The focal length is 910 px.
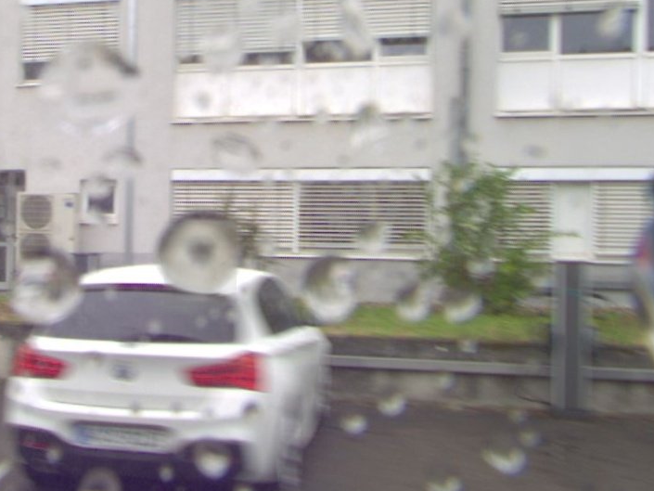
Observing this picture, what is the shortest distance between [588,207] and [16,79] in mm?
9786

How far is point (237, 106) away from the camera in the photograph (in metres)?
15.7

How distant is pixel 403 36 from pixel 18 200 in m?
7.89

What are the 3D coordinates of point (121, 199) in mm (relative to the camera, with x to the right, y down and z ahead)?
(-3569, -776, 15577)

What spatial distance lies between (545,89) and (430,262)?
12.0 ft

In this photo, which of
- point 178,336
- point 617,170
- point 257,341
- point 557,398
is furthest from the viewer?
point 617,170

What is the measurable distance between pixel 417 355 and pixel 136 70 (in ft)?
26.5

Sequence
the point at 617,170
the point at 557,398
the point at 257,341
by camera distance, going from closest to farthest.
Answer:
1. the point at 257,341
2. the point at 557,398
3. the point at 617,170

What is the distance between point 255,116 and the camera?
1568 centimetres

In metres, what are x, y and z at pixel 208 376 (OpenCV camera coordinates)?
(-0.68, 0.72, 5.17)

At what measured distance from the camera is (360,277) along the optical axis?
50.6 feet

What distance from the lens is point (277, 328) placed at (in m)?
6.16

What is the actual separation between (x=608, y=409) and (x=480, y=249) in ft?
12.5

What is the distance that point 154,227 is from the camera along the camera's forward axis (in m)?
15.5

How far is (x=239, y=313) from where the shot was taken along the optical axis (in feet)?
17.7

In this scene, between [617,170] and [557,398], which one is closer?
[557,398]

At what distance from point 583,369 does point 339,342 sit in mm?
2325

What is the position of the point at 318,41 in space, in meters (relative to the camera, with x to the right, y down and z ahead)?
(-0.17, -3.27, 15.52)

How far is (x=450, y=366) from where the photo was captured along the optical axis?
986 cm

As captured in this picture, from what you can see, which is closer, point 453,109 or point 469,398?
point 469,398

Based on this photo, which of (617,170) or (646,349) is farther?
(617,170)

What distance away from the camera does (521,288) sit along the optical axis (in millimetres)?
13222

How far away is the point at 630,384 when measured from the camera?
9.82 metres
